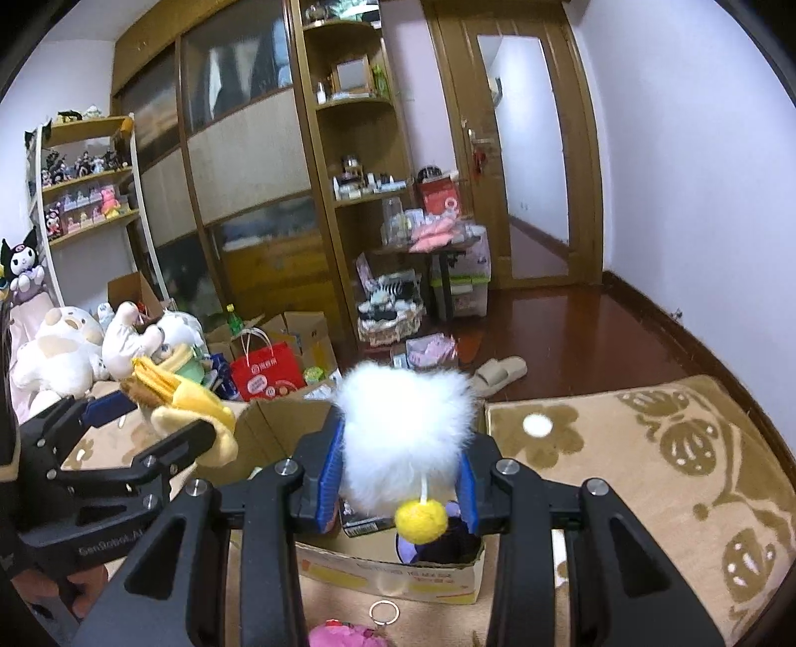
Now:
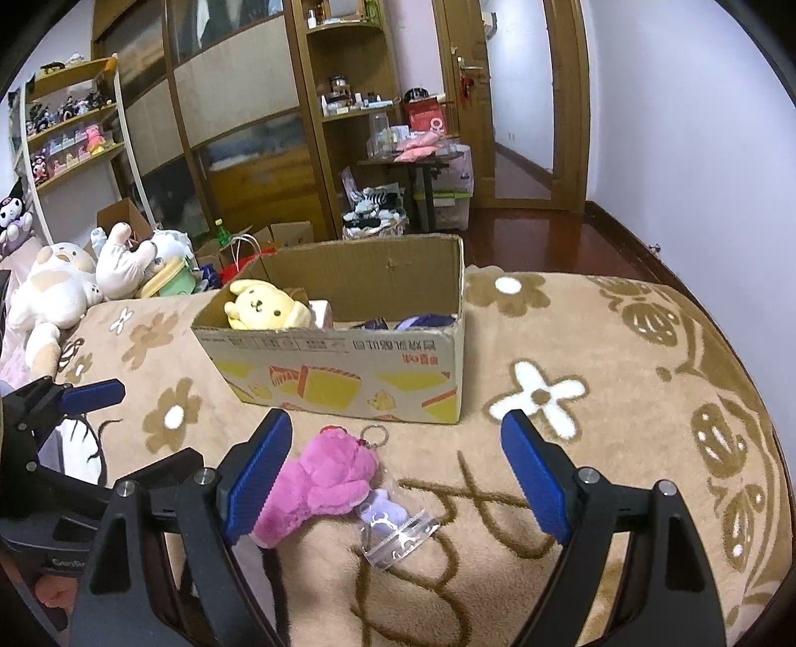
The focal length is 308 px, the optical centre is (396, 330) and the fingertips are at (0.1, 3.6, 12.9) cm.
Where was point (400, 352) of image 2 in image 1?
[411, 576]
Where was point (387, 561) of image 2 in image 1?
out of view
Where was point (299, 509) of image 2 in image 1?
out of view
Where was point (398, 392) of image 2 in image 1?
[410, 590]
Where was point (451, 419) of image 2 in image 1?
[468, 602]
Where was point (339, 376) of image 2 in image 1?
[344, 574]
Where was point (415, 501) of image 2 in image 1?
out of view
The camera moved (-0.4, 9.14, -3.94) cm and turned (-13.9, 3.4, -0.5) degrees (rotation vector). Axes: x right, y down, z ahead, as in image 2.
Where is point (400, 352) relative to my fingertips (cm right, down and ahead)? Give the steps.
In image 1: (411, 576)
Lens distortion: too large to triangulate
Depth by eye ≈ 20.7 cm
Right of the camera = (x − centre x) × depth ÷ focal length = (400 − 396) × 20.7 ÷ 308 = 0.3 cm
Down from the camera = (y − centre y) × depth ÷ focal length = (352 − 330) × 20.7 ÷ 308 = 1.5 cm
Offset = (right, down, depth) − fingertips = (0.3, 1.5, 20.7) − (0.1, 3.6, 12.9) = (0.2, -2.1, 7.8) cm
If I closed now, would that point be between the fingertips? no
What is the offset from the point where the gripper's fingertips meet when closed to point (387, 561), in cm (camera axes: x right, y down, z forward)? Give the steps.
In image 1: out of view, so can't triangulate
Depth by eye ≈ 17.3 cm
Right of the camera ≈ -0.6 cm
Down from the camera ≈ 16.3 cm
Offset = (right, down, depth) − fingertips = (-0.6, 16.3, 17.3) − (0.1, 3.6, 12.9) = (-0.7, 12.7, 4.4) cm
If I closed now, would that point be between the fingertips? no
